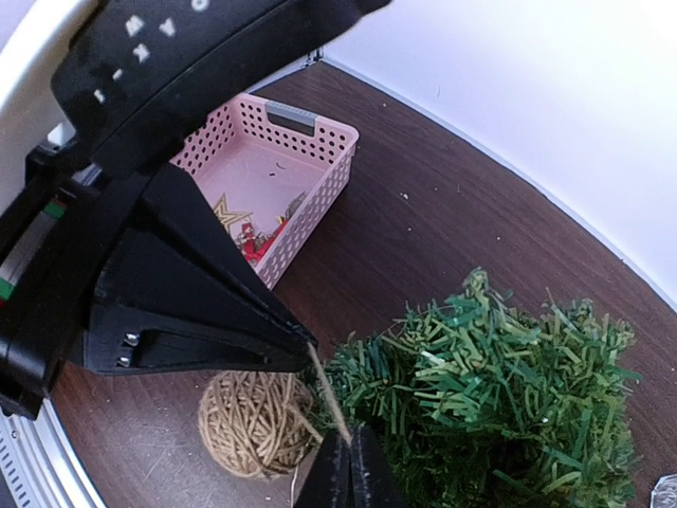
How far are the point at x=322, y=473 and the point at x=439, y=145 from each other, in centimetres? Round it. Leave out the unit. 54
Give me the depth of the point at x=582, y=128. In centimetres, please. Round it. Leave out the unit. 41
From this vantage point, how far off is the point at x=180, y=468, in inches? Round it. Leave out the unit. 11
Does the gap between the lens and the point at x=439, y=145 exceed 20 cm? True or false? true
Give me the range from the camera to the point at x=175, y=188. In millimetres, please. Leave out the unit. 93
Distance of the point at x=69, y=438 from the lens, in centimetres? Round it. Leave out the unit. 29
